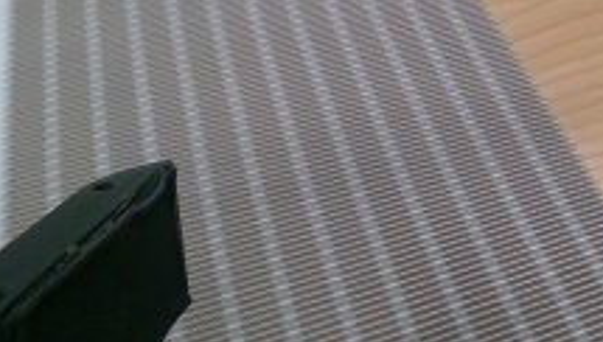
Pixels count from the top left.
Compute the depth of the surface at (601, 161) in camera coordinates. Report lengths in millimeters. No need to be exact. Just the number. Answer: 163
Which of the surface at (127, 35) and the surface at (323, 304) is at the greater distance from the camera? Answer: surface at (127, 35)
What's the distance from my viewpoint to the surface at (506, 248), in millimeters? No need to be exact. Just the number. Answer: 150
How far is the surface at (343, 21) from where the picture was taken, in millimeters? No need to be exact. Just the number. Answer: 202
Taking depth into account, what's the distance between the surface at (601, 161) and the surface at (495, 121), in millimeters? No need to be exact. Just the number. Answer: 33
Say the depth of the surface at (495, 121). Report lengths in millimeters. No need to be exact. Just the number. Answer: 173
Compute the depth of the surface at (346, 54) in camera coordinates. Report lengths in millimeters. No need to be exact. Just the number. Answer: 193
